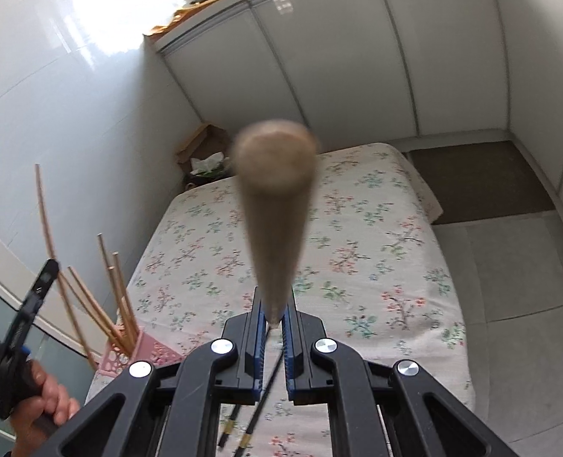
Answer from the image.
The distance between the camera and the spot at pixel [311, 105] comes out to 86.0 centimeters.
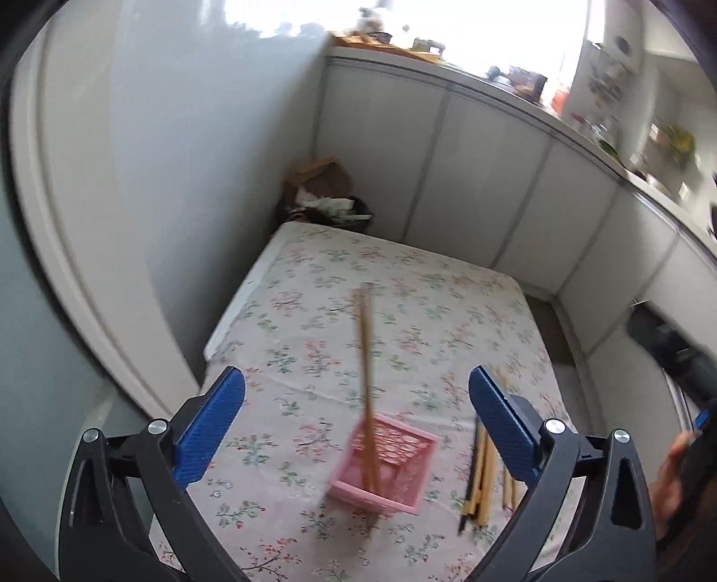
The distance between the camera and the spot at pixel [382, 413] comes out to 33.1 centimeters.
